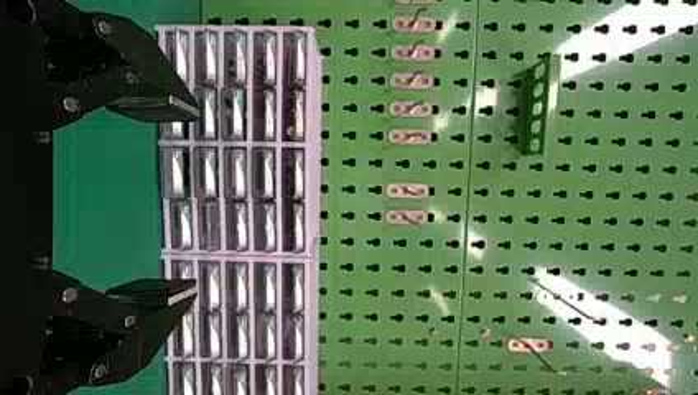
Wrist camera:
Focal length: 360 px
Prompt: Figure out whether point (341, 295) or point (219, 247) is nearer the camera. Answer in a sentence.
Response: Between point (219, 247) and point (341, 295), the one closer to the camera is point (219, 247).

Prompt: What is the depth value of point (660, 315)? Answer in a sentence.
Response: From where the picture was taken, point (660, 315) is about 733 mm away.

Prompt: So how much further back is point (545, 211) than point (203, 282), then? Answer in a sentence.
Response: Point (545, 211) is farther from the camera than point (203, 282) by 148 mm.

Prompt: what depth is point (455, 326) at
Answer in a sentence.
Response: In camera coordinates, point (455, 326) has a depth of 742 mm.

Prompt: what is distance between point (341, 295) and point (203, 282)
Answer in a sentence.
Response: Point (341, 295) and point (203, 282) are 285 mm apart.

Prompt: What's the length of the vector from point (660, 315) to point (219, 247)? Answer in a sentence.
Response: The straight-line distance between point (660, 315) and point (219, 247) is 887 mm.

